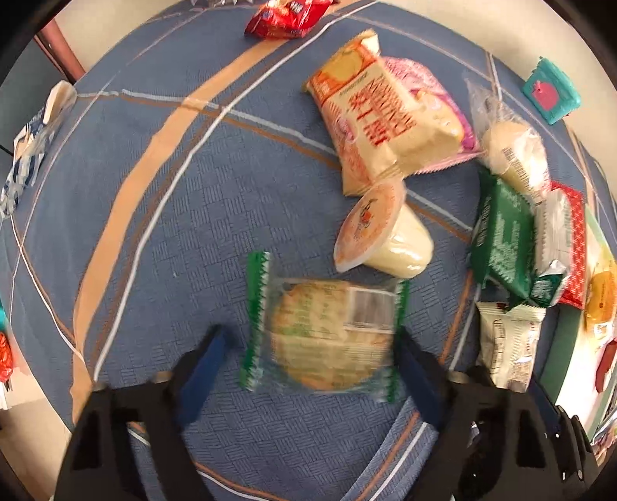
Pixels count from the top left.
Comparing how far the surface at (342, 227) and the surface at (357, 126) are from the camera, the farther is the surface at (342, 227).
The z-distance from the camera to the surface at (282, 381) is 9.3 cm.
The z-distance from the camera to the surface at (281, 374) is 9.3 cm.
